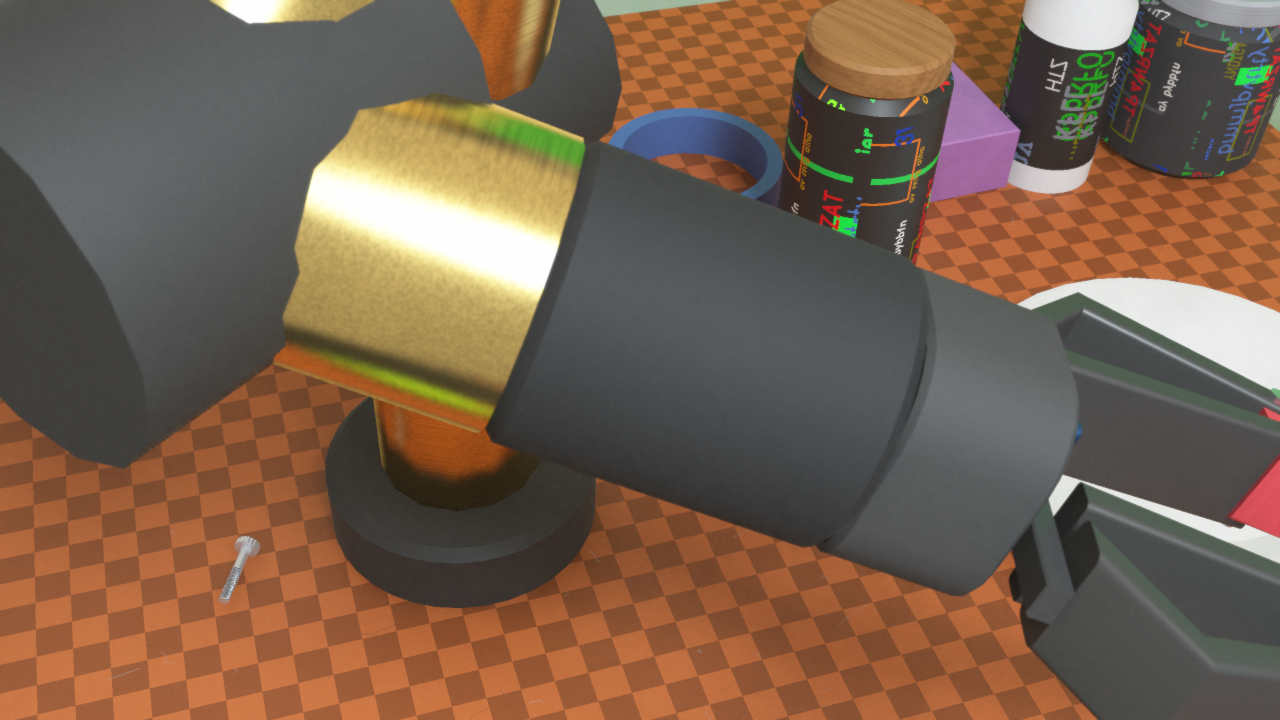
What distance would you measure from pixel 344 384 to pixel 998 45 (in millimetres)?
694

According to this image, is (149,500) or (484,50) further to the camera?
(149,500)

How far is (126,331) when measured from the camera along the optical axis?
0.748ft

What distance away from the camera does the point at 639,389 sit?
0.26 metres

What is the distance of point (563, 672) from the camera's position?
21.04 inches

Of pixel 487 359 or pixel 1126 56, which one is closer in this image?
pixel 487 359

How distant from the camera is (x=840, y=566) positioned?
576 mm

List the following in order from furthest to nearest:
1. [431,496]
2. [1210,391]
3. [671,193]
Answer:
[431,496] → [1210,391] → [671,193]

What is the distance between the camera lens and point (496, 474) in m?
0.54

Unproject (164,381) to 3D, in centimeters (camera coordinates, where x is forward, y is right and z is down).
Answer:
(23.9, -7.9, 0.4)

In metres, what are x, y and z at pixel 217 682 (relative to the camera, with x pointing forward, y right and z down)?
(0.526, -0.155, 0.119)

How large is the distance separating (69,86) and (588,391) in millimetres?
101

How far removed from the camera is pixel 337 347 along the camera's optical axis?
0.26m

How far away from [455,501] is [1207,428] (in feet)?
0.96

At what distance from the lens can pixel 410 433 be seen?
521mm

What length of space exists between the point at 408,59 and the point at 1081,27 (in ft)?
1.71

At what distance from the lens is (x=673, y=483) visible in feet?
0.91

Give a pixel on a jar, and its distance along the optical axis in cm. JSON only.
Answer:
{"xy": [868, 120], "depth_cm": 58.9}
